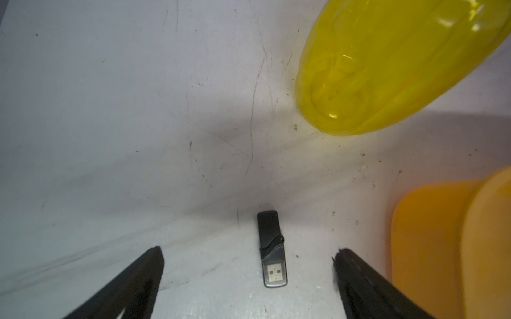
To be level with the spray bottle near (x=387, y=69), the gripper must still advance 3.7 centimeters.
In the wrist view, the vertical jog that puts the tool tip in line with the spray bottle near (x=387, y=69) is 8.4 centimeters up.
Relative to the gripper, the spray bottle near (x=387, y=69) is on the right.
